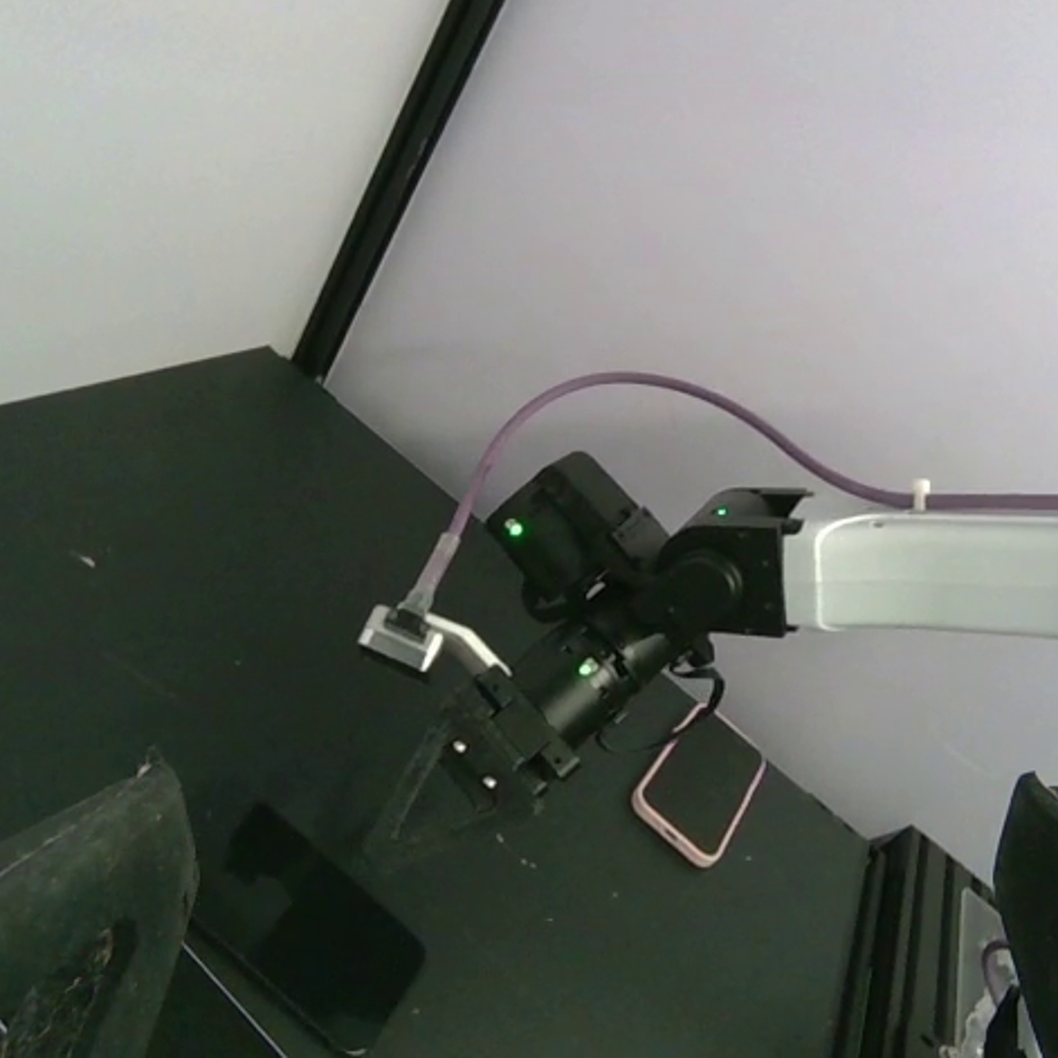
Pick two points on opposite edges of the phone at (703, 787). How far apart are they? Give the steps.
True span ~ 8.0 cm
Opposite edges: (659, 757), (743, 815)
Span in pixels = sqrt((743 - 659)**2 + (815 - 757)**2) = 102 px
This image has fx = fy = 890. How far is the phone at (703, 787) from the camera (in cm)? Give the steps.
Distance from the camera = focal length * true span / span in pixels = 890 * 8.0 / 102 = 69.8 cm
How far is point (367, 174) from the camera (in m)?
0.760
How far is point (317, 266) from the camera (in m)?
0.791
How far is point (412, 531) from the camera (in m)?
0.734
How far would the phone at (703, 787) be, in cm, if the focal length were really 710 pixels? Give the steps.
Distance from the camera = focal length * true span / span in pixels = 710 * 8.0 / 102 = 55.7 cm
